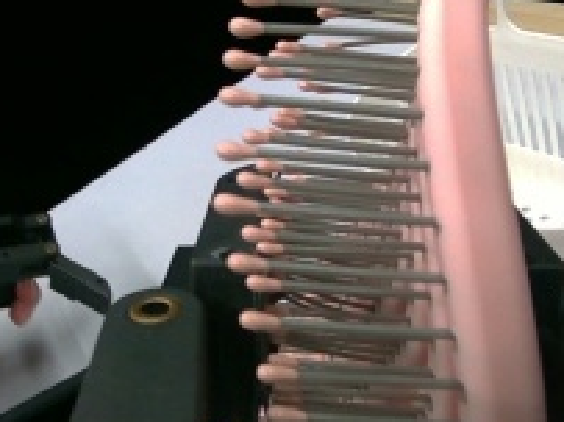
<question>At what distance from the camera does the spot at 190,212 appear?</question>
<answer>451 mm</answer>
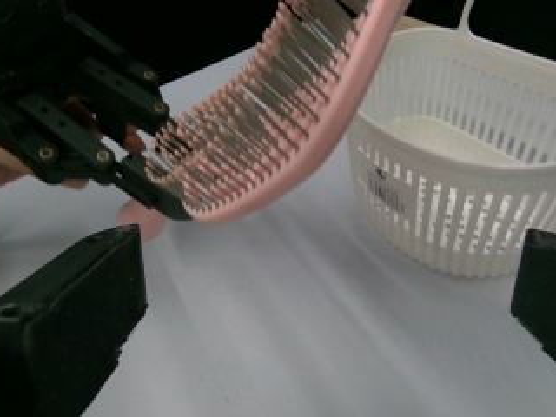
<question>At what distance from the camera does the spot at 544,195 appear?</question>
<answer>172 mm</answer>
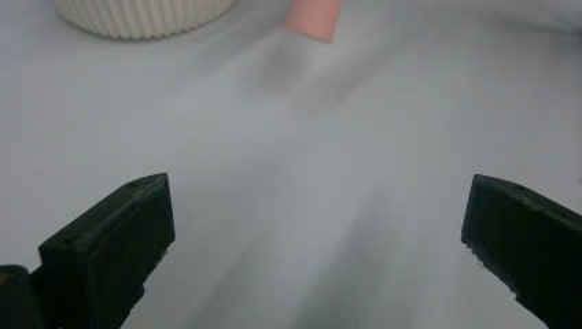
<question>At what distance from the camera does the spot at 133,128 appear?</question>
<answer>166 mm</answer>
